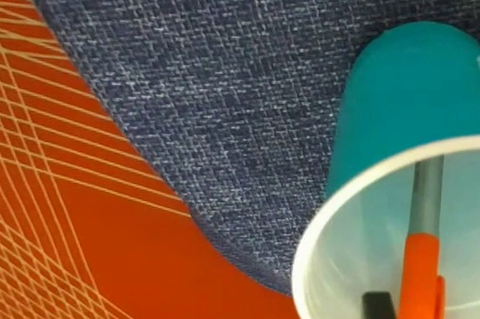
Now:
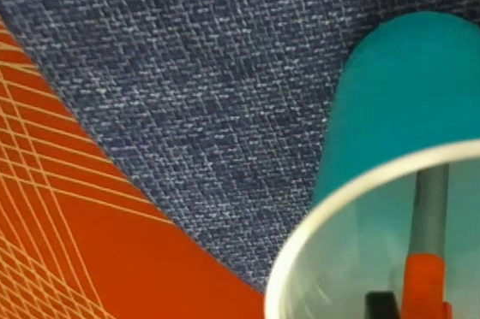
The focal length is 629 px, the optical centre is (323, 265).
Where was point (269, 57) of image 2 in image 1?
[284, 58]
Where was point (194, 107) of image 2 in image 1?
[214, 100]
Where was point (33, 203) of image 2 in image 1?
[32, 187]
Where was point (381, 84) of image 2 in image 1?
[390, 86]
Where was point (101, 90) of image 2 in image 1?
[130, 82]
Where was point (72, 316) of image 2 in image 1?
[67, 298]
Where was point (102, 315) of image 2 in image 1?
[96, 298]
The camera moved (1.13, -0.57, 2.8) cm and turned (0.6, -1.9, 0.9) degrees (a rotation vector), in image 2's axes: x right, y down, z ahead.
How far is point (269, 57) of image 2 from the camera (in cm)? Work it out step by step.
In image 1: (284, 58)
Lens distortion: small
Corrected for the turn = (284, 58) rotated by (-0.6, 1.9, -0.9) degrees = (302, 66)
Disparity in x = 302 - 269 = 33 px
Pixels from centre = 302 - 323 = -21 px
Depth = (focal length * move right - pixels from centre * move ahead) / disparity = (629 * 1.13 - (-21) * 2.8) / 33 = (710.77 - (-58.8)) / 33 = 769.57 / 33 = 23.3 cm
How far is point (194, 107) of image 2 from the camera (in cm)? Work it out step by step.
In image 1: (214, 100)
Lens distortion: small
Corrected for the turn = (214, 100) rotated by (-0.6, 1.9, -0.9) degrees = (233, 109)
Disparity in x = 233 - 194 = 39 px
Pixels from centre = 233 - 323 = -90 px
Depth = (focal length * move right - pixels from centre * move ahead) / disparity = (629 * 1.13 - (-90) * 2.8) / 39 = (710.77 - (-252)) / 39 = 962.77 / 39 = 24.7 cm
